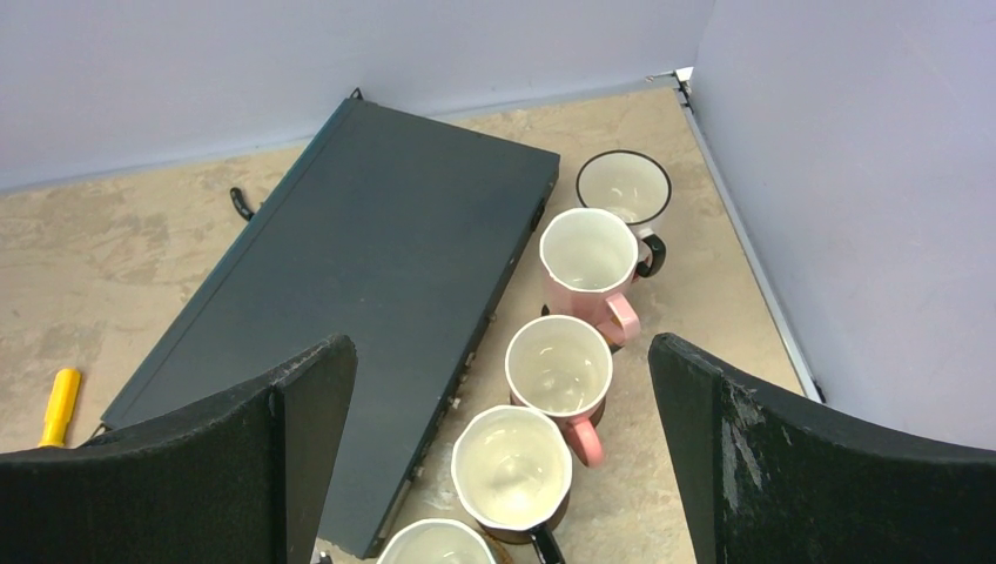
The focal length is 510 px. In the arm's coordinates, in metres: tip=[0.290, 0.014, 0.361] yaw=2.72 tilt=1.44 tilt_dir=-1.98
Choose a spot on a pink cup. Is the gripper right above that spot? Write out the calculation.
Pink cup: pixel (590, 252)
Where the gripper would land: (540, 489)
Error right in the picture ≈ 0.051 m
Error up in the picture ≈ 0.202 m
Picture right, in the arm's axes = (cos(yaw), sin(yaw)) = (cos(2.72), sin(2.72)) = (-0.912, 0.409)
Picture up, in the arm's axes = (-sin(yaw), cos(yaw)) = (-0.409, -0.912)
Move = error right × picture right + error up × picture up = 0.051 × (-0.912, 0.409) + 0.202 × (-0.409, -0.912) = (-0.129, -0.163) m
Target = tip + move = (0.290, 0.014) + (-0.129, -0.163) = (0.161, -0.149) m
Distance to move = √((-0.129)² + (-0.163)²) = 0.208 m
Lined up (within 0.02 m)? 0.208 ≥ 0.02, so no
